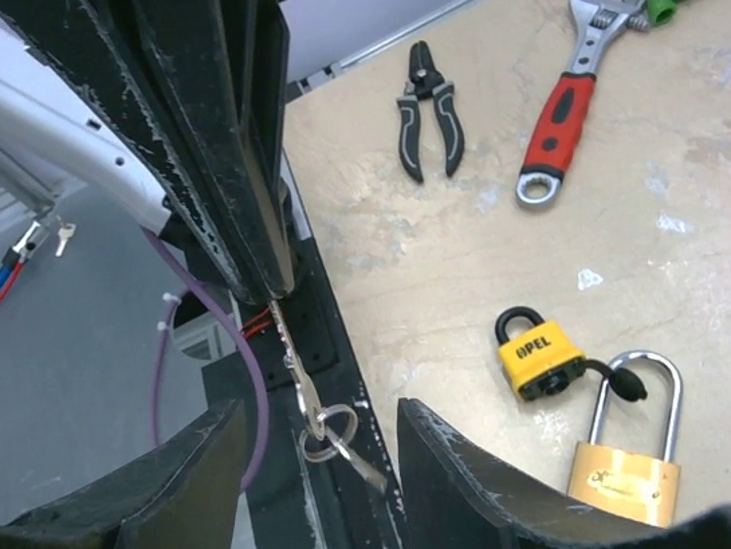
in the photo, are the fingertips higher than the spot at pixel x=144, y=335 No.
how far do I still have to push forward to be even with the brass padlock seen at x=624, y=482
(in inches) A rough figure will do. Around 3in to go.
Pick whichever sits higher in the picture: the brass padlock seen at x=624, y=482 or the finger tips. In the picture, the finger tips appear higher than the brass padlock seen at x=624, y=482.
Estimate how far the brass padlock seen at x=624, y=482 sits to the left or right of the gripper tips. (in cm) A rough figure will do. Estimate: 18cm right.
